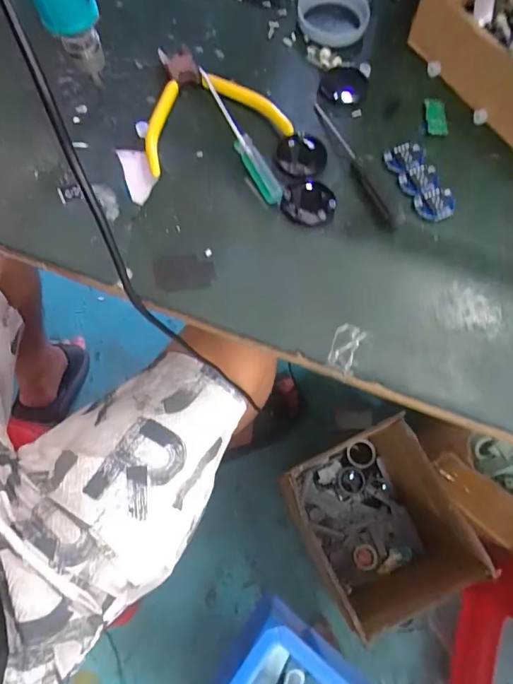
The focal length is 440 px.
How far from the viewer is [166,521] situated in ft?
1.512

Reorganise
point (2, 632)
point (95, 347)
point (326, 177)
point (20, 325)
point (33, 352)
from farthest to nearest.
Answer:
1. point (95, 347)
2. point (33, 352)
3. point (20, 325)
4. point (2, 632)
5. point (326, 177)

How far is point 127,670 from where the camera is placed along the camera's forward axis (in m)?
0.879

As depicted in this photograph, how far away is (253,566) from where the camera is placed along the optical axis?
36.14 inches

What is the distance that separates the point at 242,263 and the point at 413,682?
3.125 ft

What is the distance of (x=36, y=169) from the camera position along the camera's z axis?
0.321 meters

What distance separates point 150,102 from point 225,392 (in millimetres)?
284

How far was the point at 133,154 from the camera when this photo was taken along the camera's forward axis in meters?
0.327

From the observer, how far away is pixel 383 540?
89.1cm

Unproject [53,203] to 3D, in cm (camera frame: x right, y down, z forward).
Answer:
(-14.2, -9.7, 30.9)

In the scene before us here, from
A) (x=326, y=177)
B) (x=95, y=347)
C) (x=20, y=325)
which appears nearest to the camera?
(x=326, y=177)

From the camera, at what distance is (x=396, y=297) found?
11.62 inches

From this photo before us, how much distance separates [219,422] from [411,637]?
709 millimetres

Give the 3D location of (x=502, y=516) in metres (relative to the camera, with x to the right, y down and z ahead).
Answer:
(0.407, 0.289, 0.730)

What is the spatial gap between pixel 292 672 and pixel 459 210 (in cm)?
56.2

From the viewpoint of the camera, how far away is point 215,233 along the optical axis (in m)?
0.306

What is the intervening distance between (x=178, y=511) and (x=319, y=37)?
462mm

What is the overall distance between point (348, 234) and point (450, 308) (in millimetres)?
85

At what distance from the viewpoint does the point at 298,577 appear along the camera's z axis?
90.5 cm

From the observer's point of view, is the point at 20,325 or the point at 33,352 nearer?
the point at 20,325

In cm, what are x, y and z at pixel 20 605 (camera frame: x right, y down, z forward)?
(-18.7, 20.9, 35.0)

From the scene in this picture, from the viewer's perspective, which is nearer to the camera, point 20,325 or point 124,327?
point 20,325

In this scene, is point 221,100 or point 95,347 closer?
point 221,100
